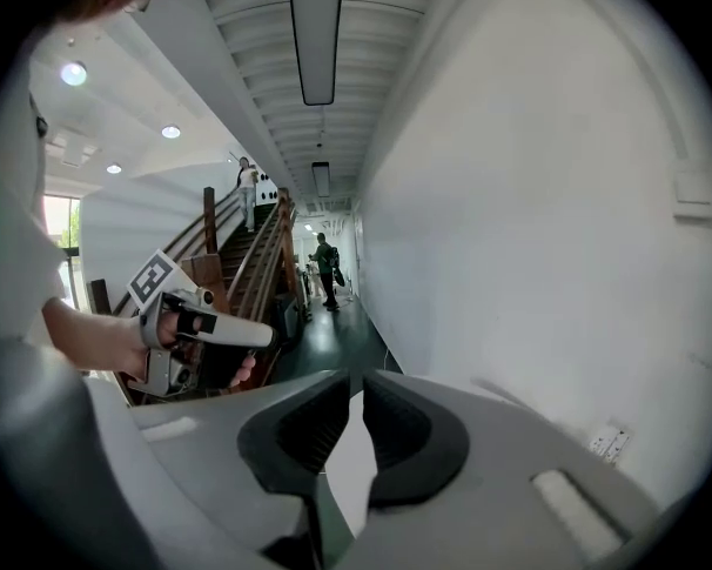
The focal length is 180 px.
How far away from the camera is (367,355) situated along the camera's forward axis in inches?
82.98

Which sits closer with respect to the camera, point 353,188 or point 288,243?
point 288,243

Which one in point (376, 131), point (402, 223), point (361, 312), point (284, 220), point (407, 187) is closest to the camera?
point (407, 187)

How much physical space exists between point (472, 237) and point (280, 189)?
2856 mm

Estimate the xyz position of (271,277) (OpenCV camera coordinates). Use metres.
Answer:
(-1.061, -0.087, 2.122)

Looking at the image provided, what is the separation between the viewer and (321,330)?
2.881 m

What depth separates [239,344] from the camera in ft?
0.486

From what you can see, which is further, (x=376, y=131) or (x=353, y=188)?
(x=353, y=188)

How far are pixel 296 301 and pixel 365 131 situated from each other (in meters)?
2.477

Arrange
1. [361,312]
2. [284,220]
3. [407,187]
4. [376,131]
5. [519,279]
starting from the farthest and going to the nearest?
[361,312]
[284,220]
[376,131]
[407,187]
[519,279]

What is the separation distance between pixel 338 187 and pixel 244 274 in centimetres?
263.9

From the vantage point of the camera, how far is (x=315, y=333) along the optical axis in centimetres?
281.8

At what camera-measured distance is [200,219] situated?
88.79 inches

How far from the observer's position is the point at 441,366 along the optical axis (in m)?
0.910

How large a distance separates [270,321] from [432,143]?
2.256m

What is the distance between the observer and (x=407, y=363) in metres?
1.438

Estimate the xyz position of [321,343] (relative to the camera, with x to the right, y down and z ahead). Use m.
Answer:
(-0.499, 0.849, 2.473)

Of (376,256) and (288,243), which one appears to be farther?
(288,243)

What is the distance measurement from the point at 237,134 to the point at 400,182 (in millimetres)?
1435

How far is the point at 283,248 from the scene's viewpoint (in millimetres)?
2724

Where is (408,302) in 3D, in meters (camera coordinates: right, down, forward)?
(0.403, 0.137, 1.335)

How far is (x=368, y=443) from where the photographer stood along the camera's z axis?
38.5 centimetres

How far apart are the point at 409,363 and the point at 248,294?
4.693ft
